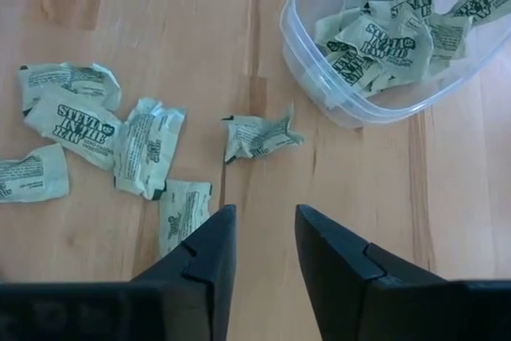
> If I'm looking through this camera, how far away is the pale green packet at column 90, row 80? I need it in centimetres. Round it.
18
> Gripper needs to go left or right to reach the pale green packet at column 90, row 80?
left
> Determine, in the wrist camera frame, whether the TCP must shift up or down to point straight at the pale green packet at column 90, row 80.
up
